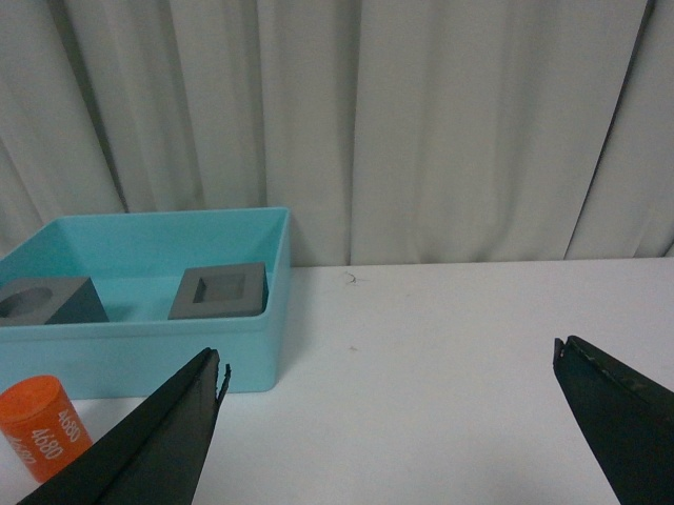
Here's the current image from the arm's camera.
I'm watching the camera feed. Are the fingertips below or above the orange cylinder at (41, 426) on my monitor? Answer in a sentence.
The fingertips appear above the orange cylinder at (41, 426) in the photo.

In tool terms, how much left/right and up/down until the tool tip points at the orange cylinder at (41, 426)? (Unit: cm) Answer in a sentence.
The gripper is lined up with the orange cylinder at (41, 426) once it moves 23.3cm to the left and 19.9cm down.

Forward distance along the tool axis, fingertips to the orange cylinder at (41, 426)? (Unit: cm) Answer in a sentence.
The remaining forward travel before the fingers are even with the orange cylinder at (41, 426) is 13.1cm.

